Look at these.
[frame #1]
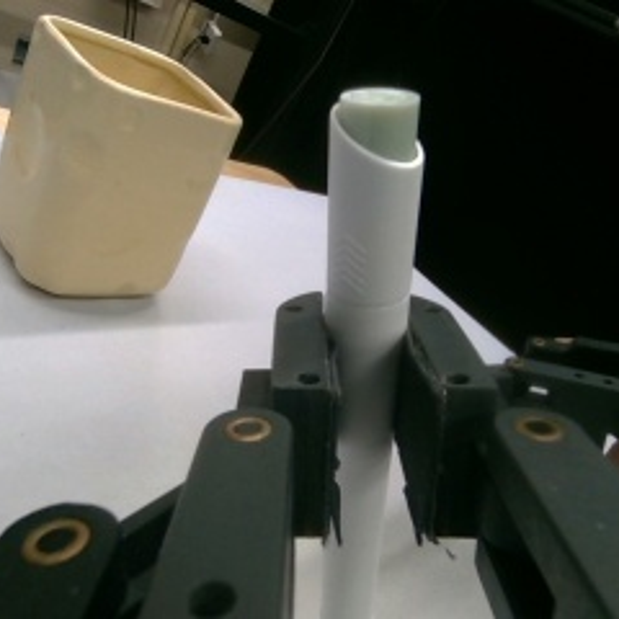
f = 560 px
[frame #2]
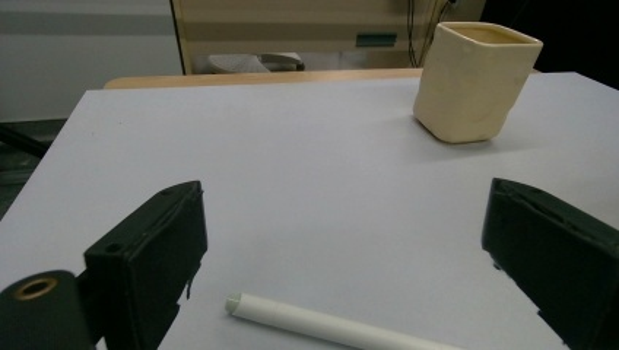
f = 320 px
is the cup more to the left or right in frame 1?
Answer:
left
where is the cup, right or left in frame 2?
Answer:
right
